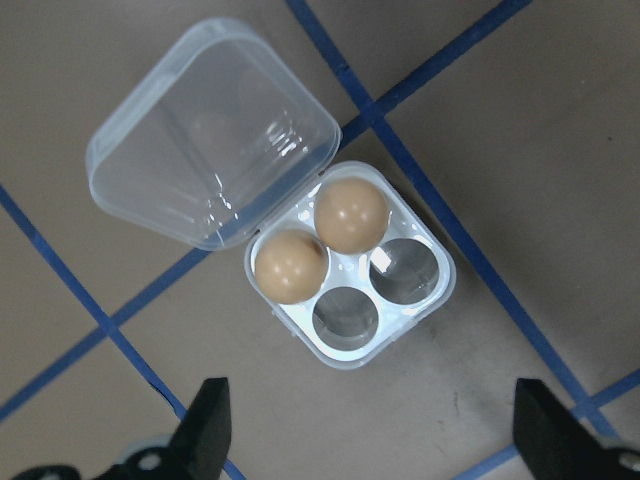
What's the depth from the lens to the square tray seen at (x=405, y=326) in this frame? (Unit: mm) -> 272mm
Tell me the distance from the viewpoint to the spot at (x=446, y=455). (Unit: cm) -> 32.4cm
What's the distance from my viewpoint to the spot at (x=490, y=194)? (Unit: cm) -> 28.5cm
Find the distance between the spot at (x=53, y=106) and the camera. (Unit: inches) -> 11.9in
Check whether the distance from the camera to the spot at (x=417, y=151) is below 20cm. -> No
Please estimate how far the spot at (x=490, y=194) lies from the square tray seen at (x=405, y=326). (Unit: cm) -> 9.7cm
